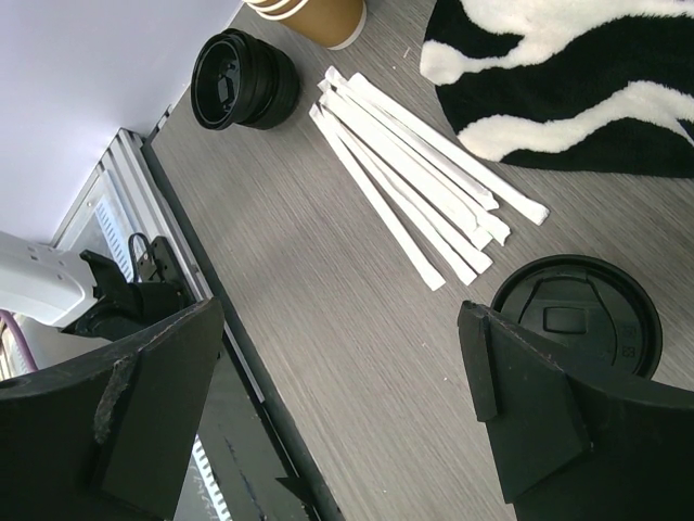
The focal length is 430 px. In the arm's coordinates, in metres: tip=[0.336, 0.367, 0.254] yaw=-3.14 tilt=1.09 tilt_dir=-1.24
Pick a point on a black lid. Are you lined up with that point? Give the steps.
Black lid: at (577, 301)
Going straight down, the gripper lands at: (494, 311)
Error right in the picture ≈ 0.066 m
Error up in the picture ≈ 0.006 m
Picture right, in the arm's axes = (cos(yaw), sin(yaw)) = (cos(-3.14), sin(-3.14)) = (-1.000, -0.002)
Picture up, in the arm's axes = (-sin(yaw), cos(yaw)) = (0.002, -1.000)
Move = error right × picture right + error up × picture up = 0.066 × (-1.000, -0.002) + 0.006 × (0.002, -1.000) = (-0.066, -0.006) m
Target = tip + move = (0.336, 0.367) + (-0.066, -0.006) = (0.270, 0.361) m
Length of the move = √((-0.066)² + (-0.006)²) = 0.066 m
Lined up (within 0.02 m)? 0.066 ≥ 0.02, so no
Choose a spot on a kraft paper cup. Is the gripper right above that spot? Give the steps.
Kraft paper cup: at (333, 22)
Going straight down, the gripper lands at: (494, 311)
Error right in the picture ≈ -0.129 m
Error up in the picture ≈ 0.273 m
Picture right, in the arm's axes = (cos(yaw), sin(yaw)) = (cos(-3.14), sin(-3.14)) = (-1.000, -0.002)
Picture up, in the arm's axes = (-sin(yaw), cos(yaw)) = (0.002, -1.000)
Move = error right × picture right + error up × picture up = -0.129 × (-1.000, -0.002) + 0.273 × (0.002, -1.000) = (0.130, -0.273) m
Target = tip + move = (0.336, 0.367) + (0.130, -0.273) = (0.466, 0.094) m
Length of the move = √(0.130² + (-0.273)²) = 0.302 m
Lined up (within 0.02 m)? 0.302 ≥ 0.02, so no
